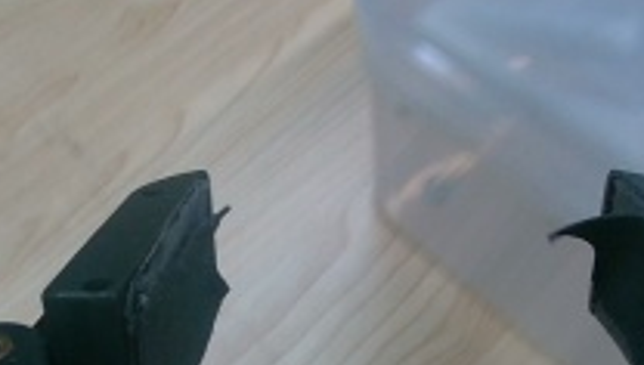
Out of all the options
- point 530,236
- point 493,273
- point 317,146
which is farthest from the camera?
point 317,146

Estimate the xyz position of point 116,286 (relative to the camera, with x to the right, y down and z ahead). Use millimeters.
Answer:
(-23, 12, 75)

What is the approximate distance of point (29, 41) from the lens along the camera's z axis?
36.5 cm

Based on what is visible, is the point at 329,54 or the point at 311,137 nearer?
the point at 311,137

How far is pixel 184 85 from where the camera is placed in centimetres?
34.2

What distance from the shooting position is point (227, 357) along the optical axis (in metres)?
0.262

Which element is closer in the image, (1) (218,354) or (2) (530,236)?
(2) (530,236)

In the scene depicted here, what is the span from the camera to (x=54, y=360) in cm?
7.4

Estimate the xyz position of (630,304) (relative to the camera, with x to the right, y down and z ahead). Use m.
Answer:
(0.045, 0.018, 0.094)

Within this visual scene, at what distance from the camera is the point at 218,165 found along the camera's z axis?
0.314 m

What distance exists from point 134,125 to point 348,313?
0.465 ft

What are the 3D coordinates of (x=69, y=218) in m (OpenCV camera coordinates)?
(-0.111, 0.016, 0.303)

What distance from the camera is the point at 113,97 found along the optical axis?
34.0 cm

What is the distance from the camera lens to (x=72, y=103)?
1.113 ft

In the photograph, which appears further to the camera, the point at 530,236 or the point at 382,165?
the point at 382,165

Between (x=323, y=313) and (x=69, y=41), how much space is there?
0.205 meters

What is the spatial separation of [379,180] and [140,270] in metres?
0.206

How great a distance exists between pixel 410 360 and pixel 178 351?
7.24 inches

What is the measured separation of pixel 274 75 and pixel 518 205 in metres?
0.164

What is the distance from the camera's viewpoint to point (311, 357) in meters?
0.260

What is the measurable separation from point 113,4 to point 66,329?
0.333 metres

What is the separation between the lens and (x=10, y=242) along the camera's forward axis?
0.978 feet

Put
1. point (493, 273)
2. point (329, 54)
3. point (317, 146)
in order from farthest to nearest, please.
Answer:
point (329, 54) → point (317, 146) → point (493, 273)
